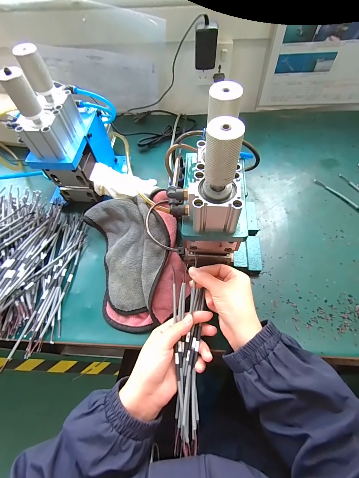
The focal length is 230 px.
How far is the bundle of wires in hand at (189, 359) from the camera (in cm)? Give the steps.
Endpoints: (184, 281), (183, 456)
True span ≈ 25.4 cm
Span in pixels = sqrt((184 - 183)^2 + (456 - 281)^2) = 175 px
Distance from the camera = focal length * true span / span in pixels = 230 * 25.4 / 175 = 33.4 cm
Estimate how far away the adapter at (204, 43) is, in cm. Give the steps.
Endpoints: (205, 24), (204, 71)
True span ≈ 10.2 cm
Span in pixels = sqrt((205 - 204)^2 + (71 - 24)^2) = 47 px
Distance from the camera = focal length * true span / span in pixels = 230 * 10.2 / 47 = 49.9 cm
